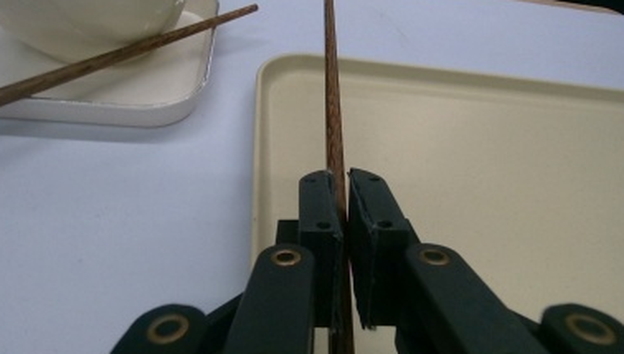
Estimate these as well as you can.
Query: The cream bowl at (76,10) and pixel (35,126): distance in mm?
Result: 59 millimetres
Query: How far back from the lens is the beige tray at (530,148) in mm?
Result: 227 millimetres
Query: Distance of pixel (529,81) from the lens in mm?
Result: 268 millimetres
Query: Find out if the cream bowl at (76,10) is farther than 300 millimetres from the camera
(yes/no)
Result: no
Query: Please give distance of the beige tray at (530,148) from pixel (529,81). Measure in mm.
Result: 71 millimetres
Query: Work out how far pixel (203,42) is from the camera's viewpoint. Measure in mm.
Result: 243 millimetres
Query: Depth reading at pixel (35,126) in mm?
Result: 169 millimetres
